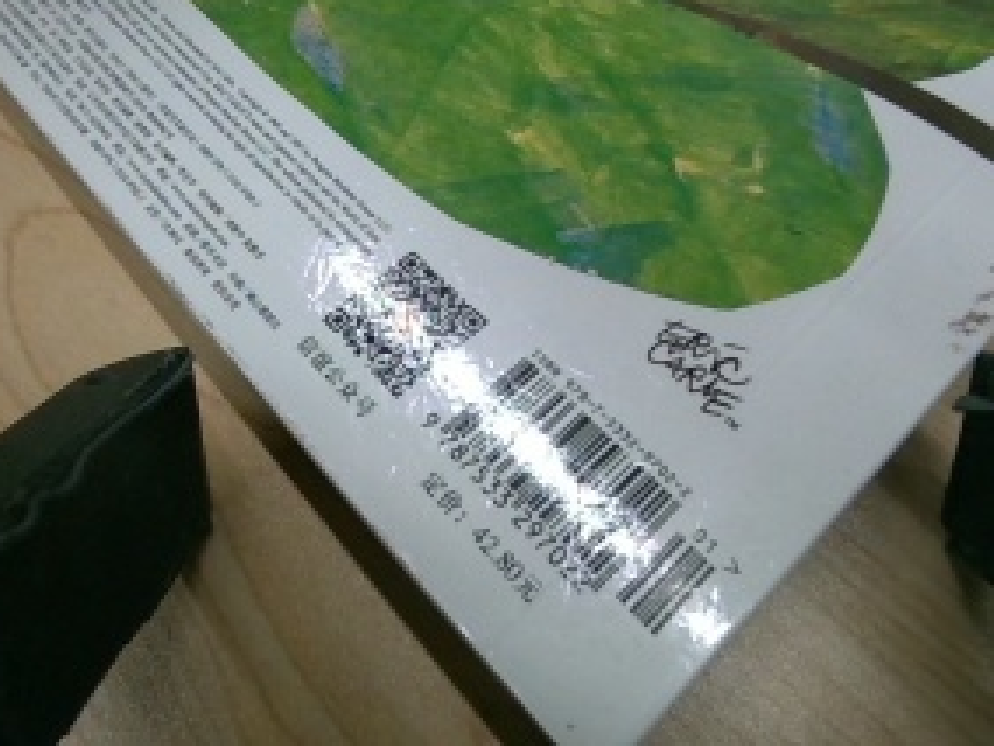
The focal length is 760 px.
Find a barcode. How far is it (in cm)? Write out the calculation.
Pixel: (652, 597)
Edges: (635, 614), (699, 550)
Size in pixels = sqrt((699 - 635)^2 + (614 - 550)^2) = 91 px
Actual size ≈ 1.0 cm
Depth = focal length * actual size / size in pixels = 760 * 1.0 / 91 = 8.4 cm
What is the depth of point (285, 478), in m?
0.100
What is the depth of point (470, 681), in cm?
9.0
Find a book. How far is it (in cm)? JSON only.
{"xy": [603, 187], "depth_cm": 11.0}
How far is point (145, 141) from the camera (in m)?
0.117
